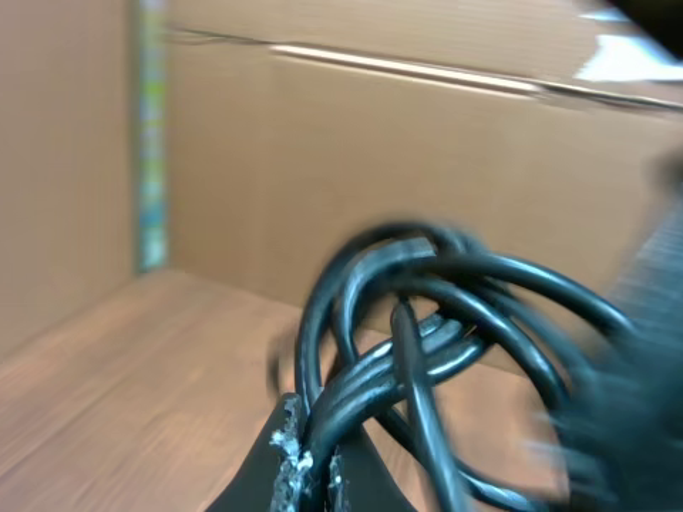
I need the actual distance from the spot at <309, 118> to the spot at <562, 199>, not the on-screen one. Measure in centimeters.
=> 38.7 centimeters.
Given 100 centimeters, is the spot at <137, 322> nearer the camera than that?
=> Yes.
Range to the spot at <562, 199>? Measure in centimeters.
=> 64.8 centimeters.
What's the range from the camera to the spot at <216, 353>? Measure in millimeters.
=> 712 millimeters.
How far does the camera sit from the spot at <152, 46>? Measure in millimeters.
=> 757 millimeters.
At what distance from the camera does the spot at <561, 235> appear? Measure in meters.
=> 0.666 meters.
